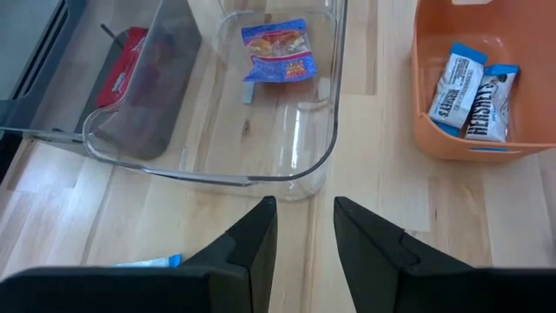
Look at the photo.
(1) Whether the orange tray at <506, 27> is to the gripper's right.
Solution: yes
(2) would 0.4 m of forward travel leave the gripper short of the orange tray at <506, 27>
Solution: no
